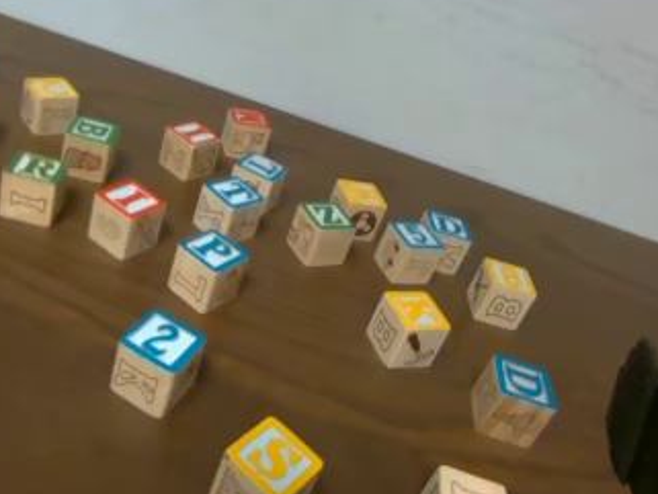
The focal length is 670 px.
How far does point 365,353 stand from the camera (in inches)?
15.05

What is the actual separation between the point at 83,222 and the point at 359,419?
0.196 metres

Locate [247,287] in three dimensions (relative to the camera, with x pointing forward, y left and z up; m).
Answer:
(0.391, 0.049, -0.024)

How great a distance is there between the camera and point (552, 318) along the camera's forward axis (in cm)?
48.0

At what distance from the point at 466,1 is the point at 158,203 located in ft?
1.070

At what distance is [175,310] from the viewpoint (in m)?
0.355

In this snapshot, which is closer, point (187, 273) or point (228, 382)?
point (228, 382)

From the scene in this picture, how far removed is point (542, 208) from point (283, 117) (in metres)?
0.251

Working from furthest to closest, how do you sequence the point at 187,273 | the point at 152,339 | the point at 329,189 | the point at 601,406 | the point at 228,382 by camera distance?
the point at 329,189
the point at 601,406
the point at 187,273
the point at 228,382
the point at 152,339

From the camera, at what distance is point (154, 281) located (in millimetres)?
367

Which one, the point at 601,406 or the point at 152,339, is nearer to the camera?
the point at 152,339

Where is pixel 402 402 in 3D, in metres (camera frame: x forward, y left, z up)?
(0.361, -0.038, -0.081)

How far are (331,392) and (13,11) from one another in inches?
19.04

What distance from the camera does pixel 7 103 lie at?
0.465 metres

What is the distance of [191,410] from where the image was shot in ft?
1.005

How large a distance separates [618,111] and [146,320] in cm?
46.1

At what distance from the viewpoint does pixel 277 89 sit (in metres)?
0.602

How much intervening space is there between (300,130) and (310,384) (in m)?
0.301

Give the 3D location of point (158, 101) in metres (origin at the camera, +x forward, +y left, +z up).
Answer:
(0.549, 0.145, 0.124)

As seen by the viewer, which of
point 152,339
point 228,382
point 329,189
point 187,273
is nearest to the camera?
point 152,339

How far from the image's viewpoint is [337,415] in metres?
0.338

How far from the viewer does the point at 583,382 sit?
0.432 metres

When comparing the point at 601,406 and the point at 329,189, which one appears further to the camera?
the point at 329,189
